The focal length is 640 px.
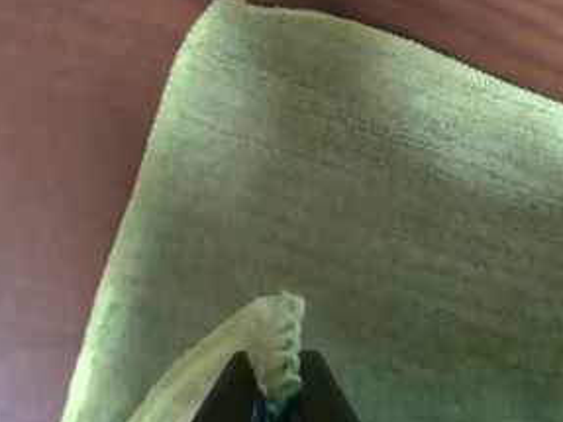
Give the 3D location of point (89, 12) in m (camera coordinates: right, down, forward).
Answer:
(-0.060, -0.061, 0.192)

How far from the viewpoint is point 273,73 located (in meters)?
0.206

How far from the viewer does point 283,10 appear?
21.0 centimetres

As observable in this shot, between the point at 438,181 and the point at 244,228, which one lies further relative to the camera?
the point at 438,181

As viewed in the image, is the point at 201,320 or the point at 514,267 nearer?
the point at 201,320

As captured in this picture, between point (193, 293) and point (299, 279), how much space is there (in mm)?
33

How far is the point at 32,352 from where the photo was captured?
7.01 inches

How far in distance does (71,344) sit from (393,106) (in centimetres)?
12.7

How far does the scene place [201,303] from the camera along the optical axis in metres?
0.187

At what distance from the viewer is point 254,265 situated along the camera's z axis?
0.194m

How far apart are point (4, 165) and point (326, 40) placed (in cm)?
10.9

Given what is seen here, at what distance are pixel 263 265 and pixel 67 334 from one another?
0.195 ft

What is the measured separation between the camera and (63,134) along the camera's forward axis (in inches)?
7.33

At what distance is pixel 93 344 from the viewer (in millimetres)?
181

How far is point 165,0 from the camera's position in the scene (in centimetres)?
19.9

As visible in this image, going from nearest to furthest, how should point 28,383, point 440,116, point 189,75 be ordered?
point 28,383
point 189,75
point 440,116

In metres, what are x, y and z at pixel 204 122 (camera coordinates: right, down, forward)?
(-0.024, -0.028, 0.198)

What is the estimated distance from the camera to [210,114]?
199 mm

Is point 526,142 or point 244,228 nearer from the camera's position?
point 244,228

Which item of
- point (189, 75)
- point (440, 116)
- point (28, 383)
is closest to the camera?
point (28, 383)

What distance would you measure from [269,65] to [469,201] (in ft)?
0.271

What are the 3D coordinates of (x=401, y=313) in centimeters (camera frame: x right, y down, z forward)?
(3.8, 3.2, 20.7)

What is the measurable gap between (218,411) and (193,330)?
0.370 ft
